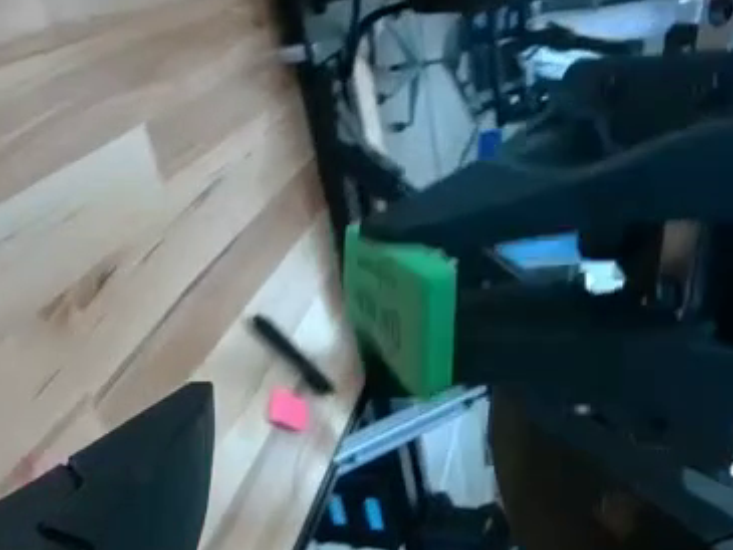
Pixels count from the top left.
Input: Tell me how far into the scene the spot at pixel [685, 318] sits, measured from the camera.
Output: 16.1 centimeters.
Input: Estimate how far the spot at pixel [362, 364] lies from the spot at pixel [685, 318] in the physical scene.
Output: 45.6 centimeters.
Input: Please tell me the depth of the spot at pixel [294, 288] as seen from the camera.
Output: 46.8 centimeters.
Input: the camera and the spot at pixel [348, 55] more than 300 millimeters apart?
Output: Yep.
